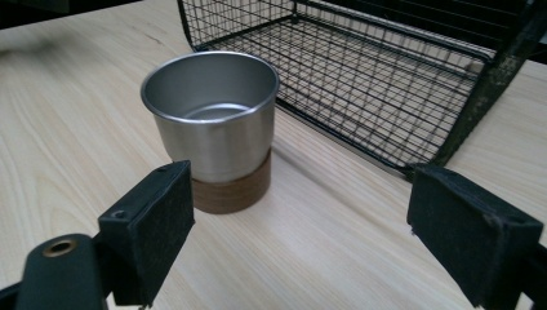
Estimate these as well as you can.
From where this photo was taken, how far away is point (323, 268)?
17.0cm.
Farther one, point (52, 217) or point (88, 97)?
Point (88, 97).
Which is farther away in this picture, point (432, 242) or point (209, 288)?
Point (209, 288).
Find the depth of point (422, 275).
16.7cm.
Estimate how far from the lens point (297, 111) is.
27.4cm.
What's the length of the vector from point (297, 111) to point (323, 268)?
15.2cm.
